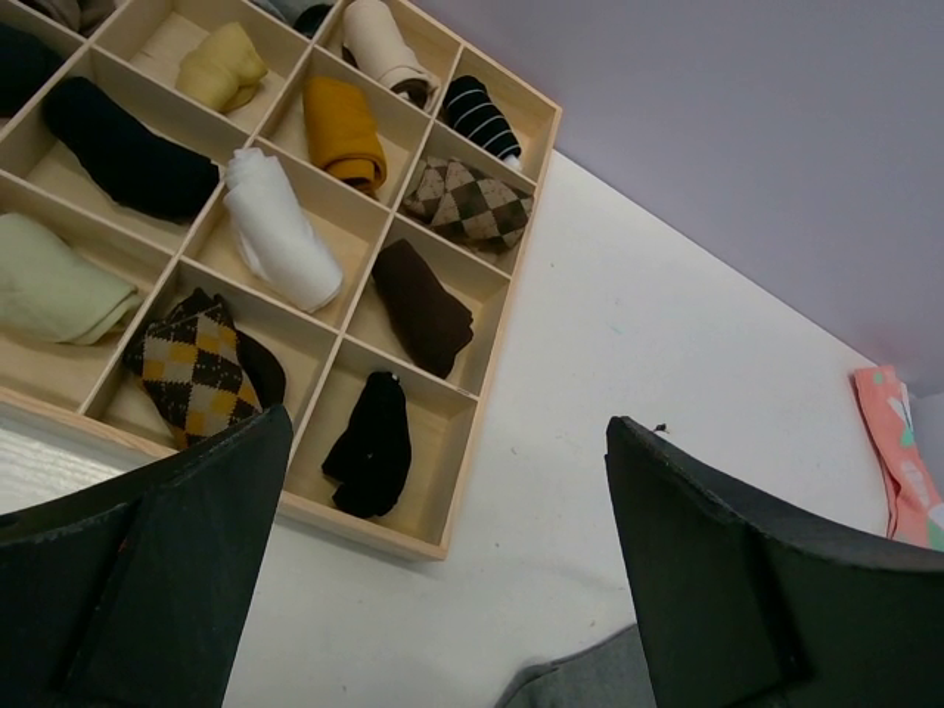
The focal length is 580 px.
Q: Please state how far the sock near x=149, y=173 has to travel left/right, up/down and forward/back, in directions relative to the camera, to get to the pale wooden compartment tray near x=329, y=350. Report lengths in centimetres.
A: right 11.3; down 11.4; forward 1.7
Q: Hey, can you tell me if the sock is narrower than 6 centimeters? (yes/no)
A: Yes.
